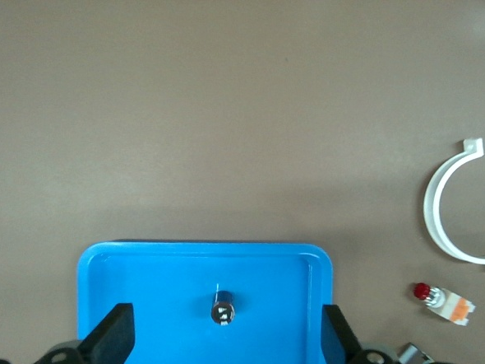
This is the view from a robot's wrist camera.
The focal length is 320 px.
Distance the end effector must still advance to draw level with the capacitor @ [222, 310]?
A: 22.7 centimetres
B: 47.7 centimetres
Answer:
A
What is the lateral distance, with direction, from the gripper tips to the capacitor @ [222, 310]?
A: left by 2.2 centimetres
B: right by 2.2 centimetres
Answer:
A
